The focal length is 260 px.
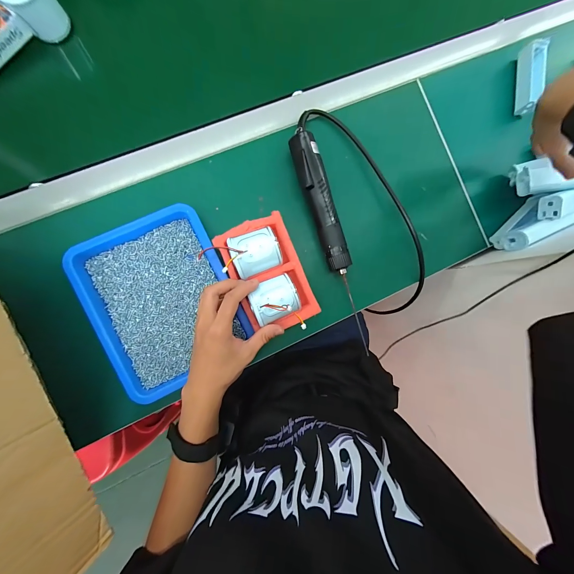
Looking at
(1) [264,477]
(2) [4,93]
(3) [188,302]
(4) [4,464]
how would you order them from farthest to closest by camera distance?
(2) [4,93] > (3) [188,302] > (1) [264,477] > (4) [4,464]

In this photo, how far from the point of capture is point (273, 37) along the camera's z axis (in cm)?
72.0

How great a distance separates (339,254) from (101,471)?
2.158 feet

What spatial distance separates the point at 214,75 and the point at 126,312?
2.207 feet

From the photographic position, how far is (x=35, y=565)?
0.692 ft

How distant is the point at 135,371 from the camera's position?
1.108 feet

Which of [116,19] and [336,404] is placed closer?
[336,404]

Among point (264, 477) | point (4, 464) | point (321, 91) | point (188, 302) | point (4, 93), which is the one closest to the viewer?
point (4, 464)

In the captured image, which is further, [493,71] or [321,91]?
[321,91]

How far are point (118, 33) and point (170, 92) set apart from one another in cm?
12.8

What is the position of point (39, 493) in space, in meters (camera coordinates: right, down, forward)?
(-0.214, 0.179, 0.227)

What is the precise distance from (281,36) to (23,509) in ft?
3.397

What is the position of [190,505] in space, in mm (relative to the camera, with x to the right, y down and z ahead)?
(-111, 253, 303)

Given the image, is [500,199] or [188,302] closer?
[188,302]

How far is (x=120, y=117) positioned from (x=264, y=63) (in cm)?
44.2

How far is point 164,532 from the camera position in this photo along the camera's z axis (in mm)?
301

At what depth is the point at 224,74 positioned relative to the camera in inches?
27.30

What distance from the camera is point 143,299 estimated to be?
347 mm

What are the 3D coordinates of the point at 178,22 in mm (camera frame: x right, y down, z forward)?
(-240, -586, 580)

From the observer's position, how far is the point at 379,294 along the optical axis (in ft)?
1.458

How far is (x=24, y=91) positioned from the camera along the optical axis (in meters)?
0.411

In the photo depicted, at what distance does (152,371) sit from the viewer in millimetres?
342

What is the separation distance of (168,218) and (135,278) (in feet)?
0.301
